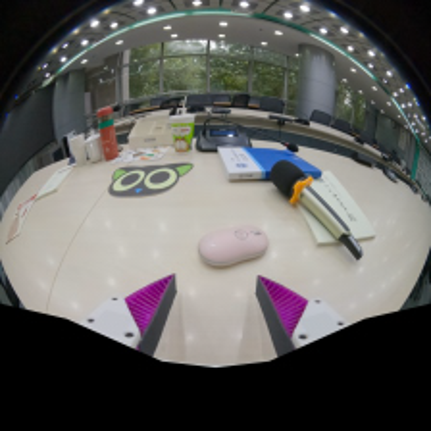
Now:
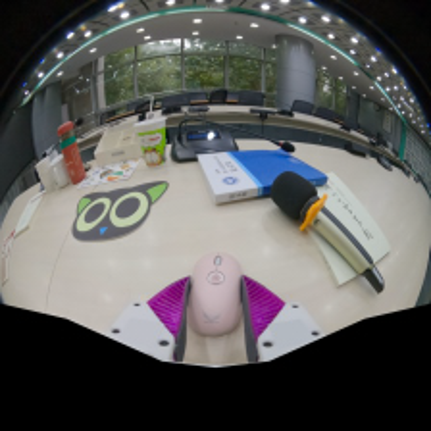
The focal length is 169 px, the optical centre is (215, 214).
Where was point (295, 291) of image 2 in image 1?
[280, 240]
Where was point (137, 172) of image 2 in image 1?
[167, 155]
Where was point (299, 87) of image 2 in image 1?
[319, 98]
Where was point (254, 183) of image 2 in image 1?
[259, 168]
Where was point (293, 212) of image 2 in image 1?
[285, 188]
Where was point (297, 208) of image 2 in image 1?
[287, 186]
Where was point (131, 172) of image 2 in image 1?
[162, 155]
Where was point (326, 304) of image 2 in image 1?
[306, 255]
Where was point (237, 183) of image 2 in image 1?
[246, 167]
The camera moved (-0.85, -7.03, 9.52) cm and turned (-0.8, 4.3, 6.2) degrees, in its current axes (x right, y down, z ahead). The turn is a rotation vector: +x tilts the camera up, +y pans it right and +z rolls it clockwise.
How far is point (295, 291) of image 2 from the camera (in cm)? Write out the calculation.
Match in image 1: (280, 240)
Lens distortion: too large to triangulate
Depth by eye ~ 18.4 cm
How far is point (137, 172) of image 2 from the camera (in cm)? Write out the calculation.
Match in image 1: (167, 155)
Lens distortion: too large to triangulate
Depth by eye ~ 43.2 cm
